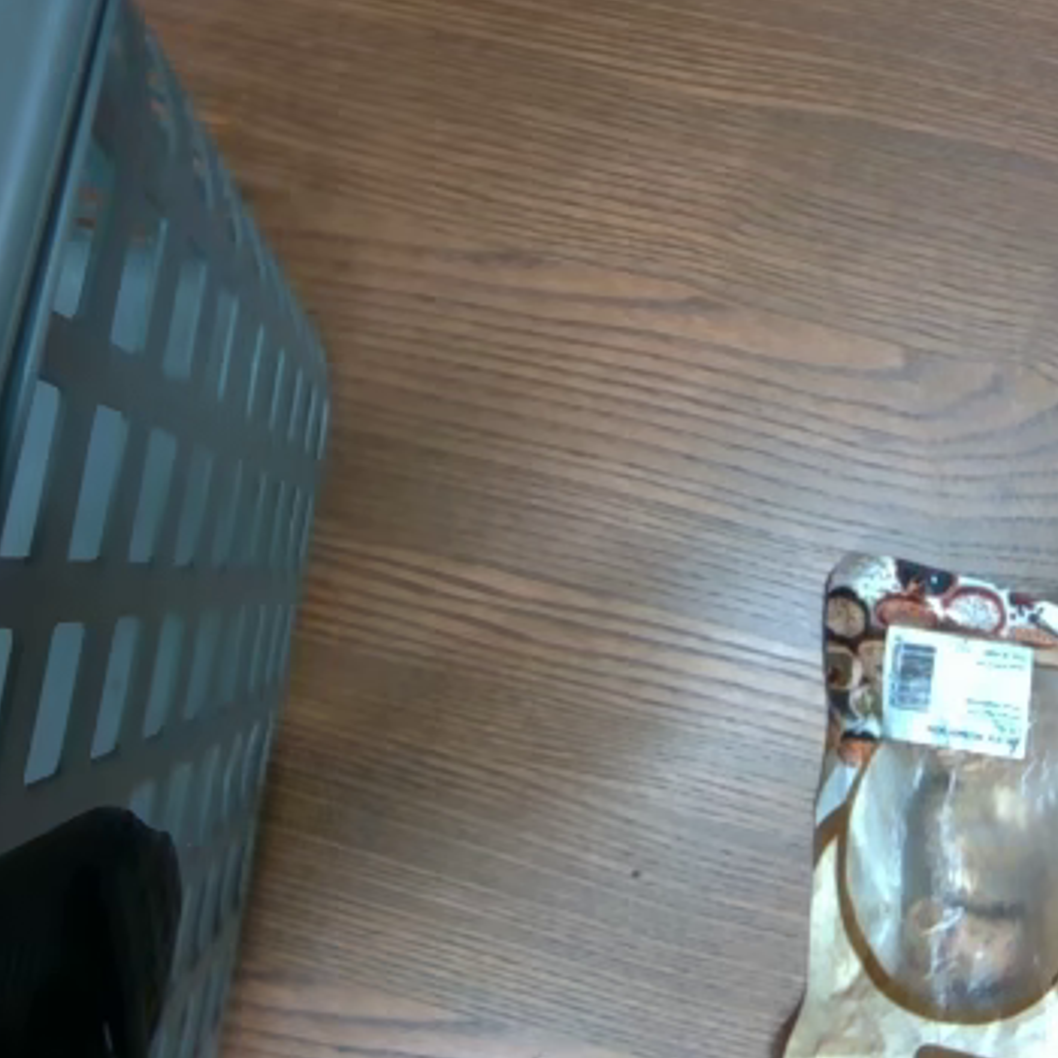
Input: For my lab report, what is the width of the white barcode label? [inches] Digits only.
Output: 1.9
